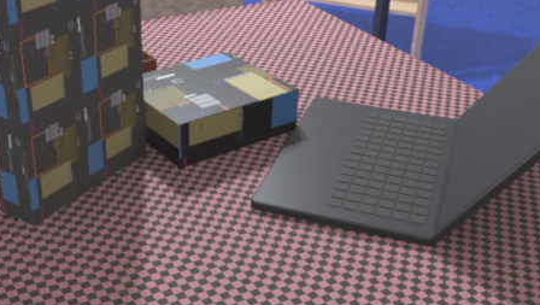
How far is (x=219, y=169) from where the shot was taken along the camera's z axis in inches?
38.05

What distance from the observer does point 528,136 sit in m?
0.804

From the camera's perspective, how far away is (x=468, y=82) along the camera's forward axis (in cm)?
278.8

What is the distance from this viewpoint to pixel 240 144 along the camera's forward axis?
3.323ft

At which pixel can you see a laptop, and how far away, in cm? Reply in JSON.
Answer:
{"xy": [422, 154], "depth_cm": 99.9}

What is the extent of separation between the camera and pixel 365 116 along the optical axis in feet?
3.586

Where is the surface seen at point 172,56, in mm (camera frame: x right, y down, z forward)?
(-166, -165, 1293)

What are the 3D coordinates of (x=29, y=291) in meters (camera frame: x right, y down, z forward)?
(-0.237, 0.137, 0.741)

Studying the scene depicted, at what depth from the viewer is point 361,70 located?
4.173ft

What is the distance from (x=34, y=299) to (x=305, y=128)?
1.509 feet

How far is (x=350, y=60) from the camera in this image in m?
1.307

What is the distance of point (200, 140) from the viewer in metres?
0.964

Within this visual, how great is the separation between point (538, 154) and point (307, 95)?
47.3 centimetres
